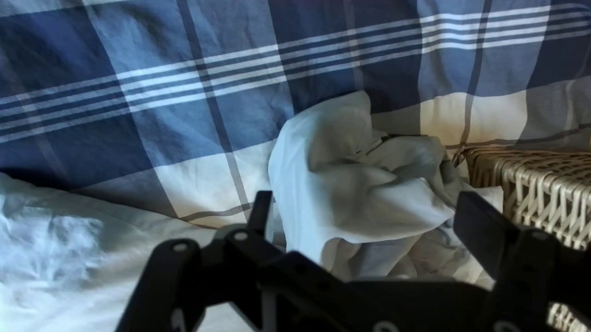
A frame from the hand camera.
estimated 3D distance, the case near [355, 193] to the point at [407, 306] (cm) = 22.8
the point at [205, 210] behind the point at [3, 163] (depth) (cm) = 8.4
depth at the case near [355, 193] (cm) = 31.2
